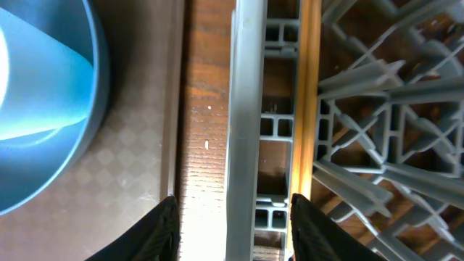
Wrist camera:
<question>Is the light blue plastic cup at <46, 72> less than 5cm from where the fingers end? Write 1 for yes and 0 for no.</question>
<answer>0</answer>
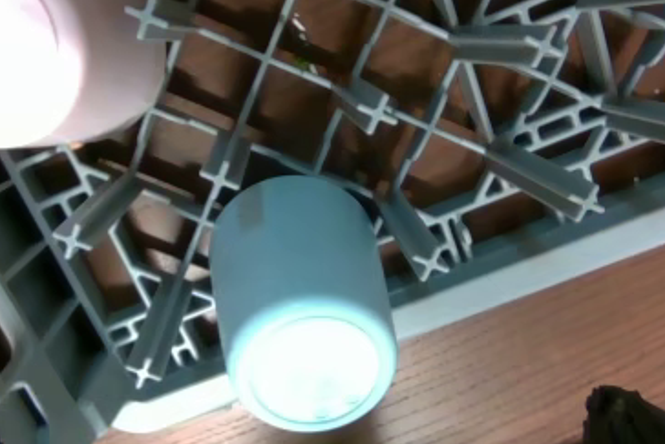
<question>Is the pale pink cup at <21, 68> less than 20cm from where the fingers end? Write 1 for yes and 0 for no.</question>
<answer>1</answer>
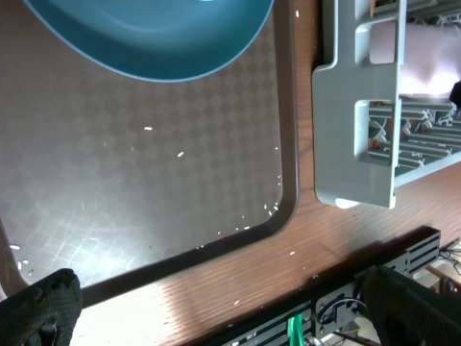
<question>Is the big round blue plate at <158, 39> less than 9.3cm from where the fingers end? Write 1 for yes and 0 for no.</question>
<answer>0</answer>
